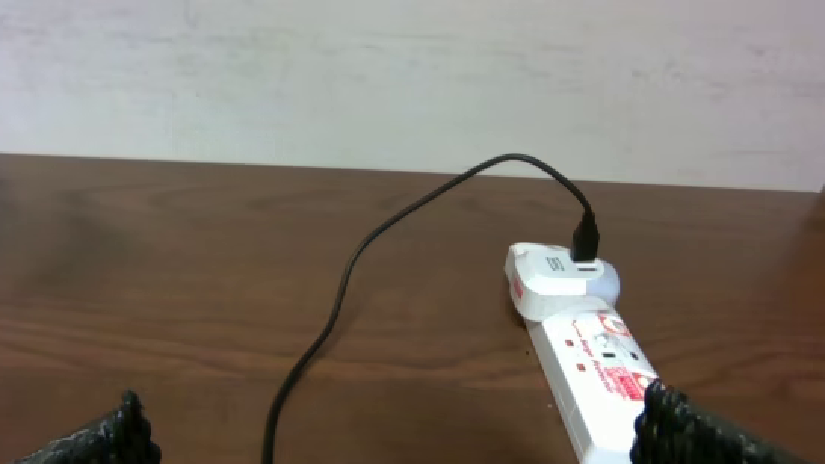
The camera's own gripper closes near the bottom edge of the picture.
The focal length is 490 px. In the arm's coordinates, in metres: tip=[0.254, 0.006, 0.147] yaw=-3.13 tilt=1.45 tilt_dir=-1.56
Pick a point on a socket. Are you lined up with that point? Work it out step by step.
Socket: pixel (594, 371)
Going straight down, the gripper lands: below the picture
Gap right in the picture ≈ 0.129 m
Gap up in the picture ≈ 0.159 m
Picture right, in the arm's axes = (cos(yaw), sin(yaw)) = (cos(-3.13), sin(-3.13)) = (-1.000, -0.012)
Picture up, in the arm's axes = (-sin(yaw), cos(yaw)) = (0.012, -1.000)
Move = gap right × picture right + gap up × picture up = 0.129 × (-1.000, -0.012) + 0.159 × (0.012, -1.000) = (-0.127, -0.161) m
Target = tip + move = (0.254, 0.006) + (-0.127, -0.161) = (0.127, -0.155) m
Length of the move = √((-0.127)² + (-0.161)²) = 0.205 m
Lined up (within 0.02 m)? 0.205 ≥ 0.02, so no
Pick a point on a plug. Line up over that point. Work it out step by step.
Plug: pixel (588, 239)
Going straight down, the gripper lands: below the picture
Gap right in the picture ≈ 0.138 m
Gap up in the picture ≈ 0.233 m
Picture right, in the arm's axes = (cos(yaw), sin(yaw)) = (cos(-3.13), sin(-3.13)) = (-1.000, -0.012)
Picture up, in the arm's axes = (-sin(yaw), cos(yaw)) = (0.012, -1.000)
Move = gap right × picture right + gap up × picture up = 0.138 × (-1.000, -0.012) + 0.233 × (0.012, -1.000) = (-0.135, -0.235) m
Target = tip + move = (0.254, 0.006) + (-0.135, -0.235) = (0.119, -0.229) m
Length of the move = √((-0.135)² + (-0.235)²) = 0.271 m
Lined up before moving (within 0.02 m)? 0.271 ≥ 0.02, so no
